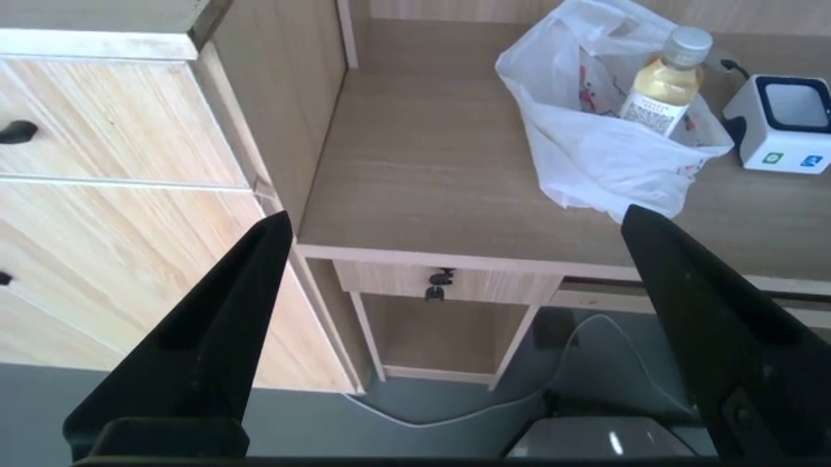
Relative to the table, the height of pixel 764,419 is 33.0 centimeters.
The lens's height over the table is 41.2 centimeters.
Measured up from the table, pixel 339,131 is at 0.0 centimeters.
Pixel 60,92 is 21.1 centimeters above the table.
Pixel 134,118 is 19.0 centimeters above the table.
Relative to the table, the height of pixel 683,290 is 32.2 centimeters.
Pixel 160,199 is 9.0 centimeters above the table.
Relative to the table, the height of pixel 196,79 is 22.7 centimeters.
